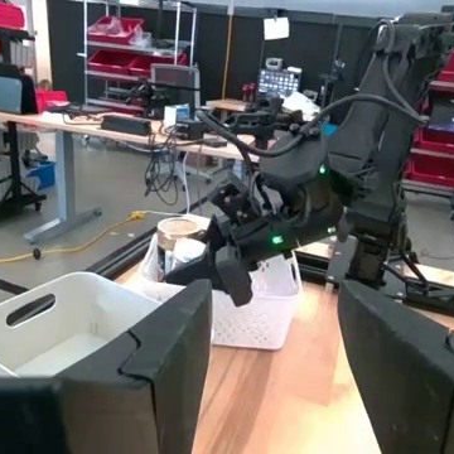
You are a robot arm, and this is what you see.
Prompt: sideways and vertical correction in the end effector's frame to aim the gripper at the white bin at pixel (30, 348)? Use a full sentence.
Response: Aligning the claw with the white bin at pixel (30, 348) in the end effector's frame takes 0.232 m to the left and 0.208 m down.

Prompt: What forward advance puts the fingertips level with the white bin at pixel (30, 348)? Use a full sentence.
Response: The fingertips would draw even with the white bin at pixel (30, 348) after a forward move of 0.263 m.

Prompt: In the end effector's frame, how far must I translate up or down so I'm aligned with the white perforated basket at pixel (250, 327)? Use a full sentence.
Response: The up/down offset of the white perforated basket at pixel (250, 327) from the tool axis, in the gripper frame, is 0.219 m down.

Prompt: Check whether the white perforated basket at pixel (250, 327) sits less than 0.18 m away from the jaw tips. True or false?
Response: False

